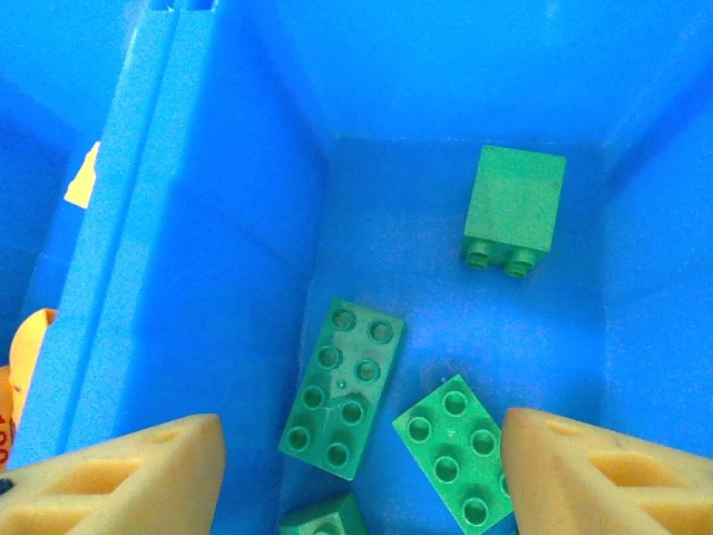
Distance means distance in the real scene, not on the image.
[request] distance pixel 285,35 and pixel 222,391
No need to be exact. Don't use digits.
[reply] One hundred sixteen millimetres
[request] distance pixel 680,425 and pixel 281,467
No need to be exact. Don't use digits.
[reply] One hundred forty-one millimetres
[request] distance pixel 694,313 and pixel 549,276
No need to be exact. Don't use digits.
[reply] Sixty-nine millimetres
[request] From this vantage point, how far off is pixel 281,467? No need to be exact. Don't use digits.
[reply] One hundred eighty millimetres
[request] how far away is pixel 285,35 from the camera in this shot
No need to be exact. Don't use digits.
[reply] One hundred forty-three millimetres
